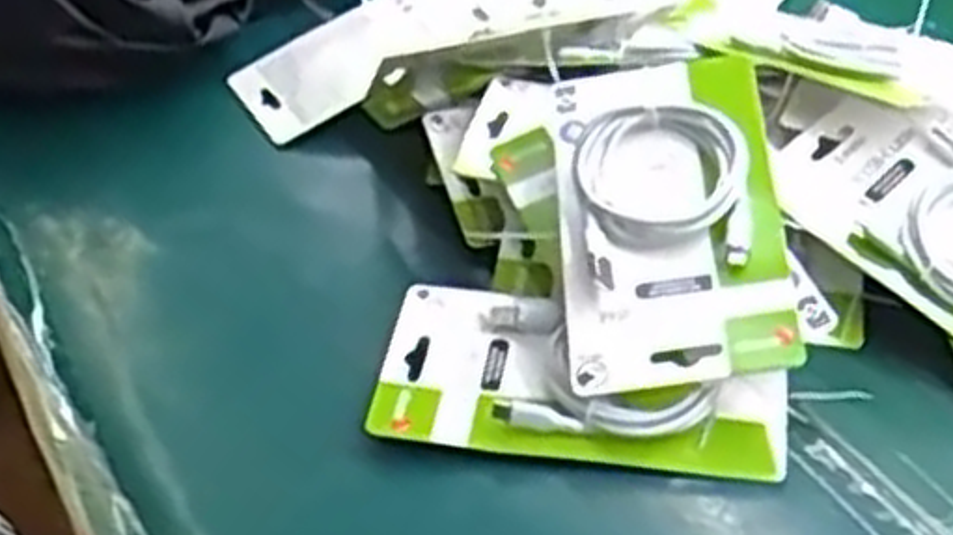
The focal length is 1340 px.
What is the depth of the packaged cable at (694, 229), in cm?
61.3
